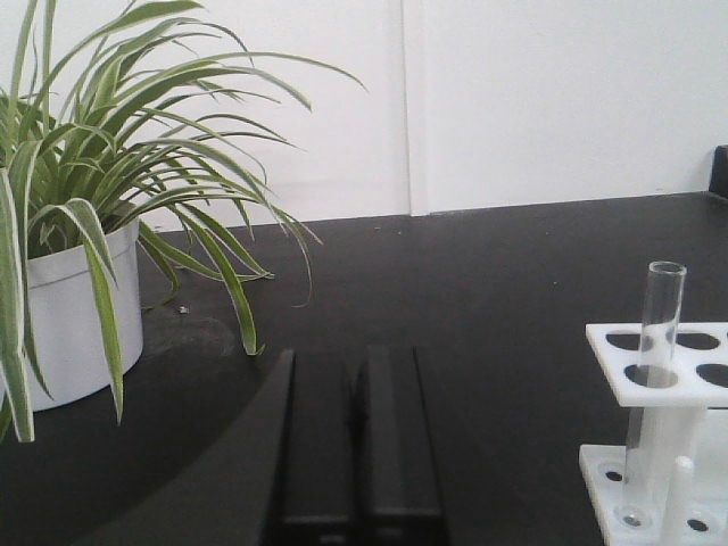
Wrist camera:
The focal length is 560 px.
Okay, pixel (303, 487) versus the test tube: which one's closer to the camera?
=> pixel (303, 487)
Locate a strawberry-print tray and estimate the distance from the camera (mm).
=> Not in frame.
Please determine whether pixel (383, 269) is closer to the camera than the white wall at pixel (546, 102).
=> Yes.
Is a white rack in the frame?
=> Yes.
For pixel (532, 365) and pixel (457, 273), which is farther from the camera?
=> pixel (457, 273)
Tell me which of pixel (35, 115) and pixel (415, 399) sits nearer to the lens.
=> pixel (415, 399)
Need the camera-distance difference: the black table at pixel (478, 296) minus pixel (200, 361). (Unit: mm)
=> 77
